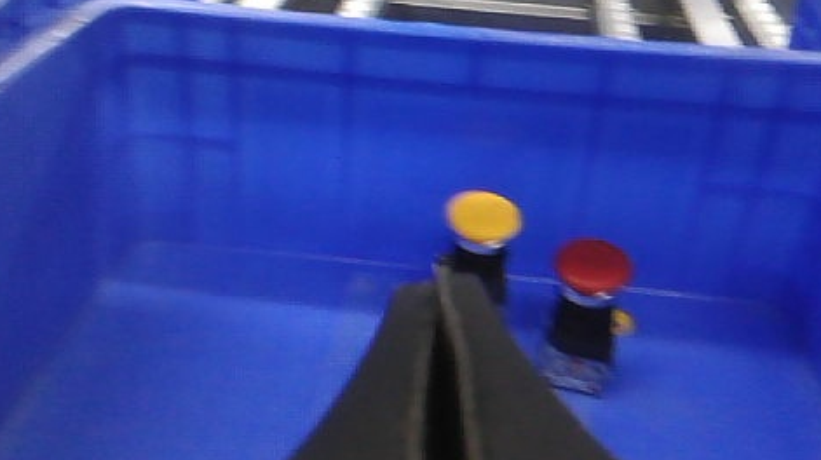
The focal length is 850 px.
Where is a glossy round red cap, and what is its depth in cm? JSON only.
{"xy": [591, 267], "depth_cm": 38.8}
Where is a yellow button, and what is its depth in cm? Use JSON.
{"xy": [483, 216], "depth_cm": 41.8}
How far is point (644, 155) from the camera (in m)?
0.442
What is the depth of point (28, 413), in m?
0.389
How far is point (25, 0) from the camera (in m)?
0.463
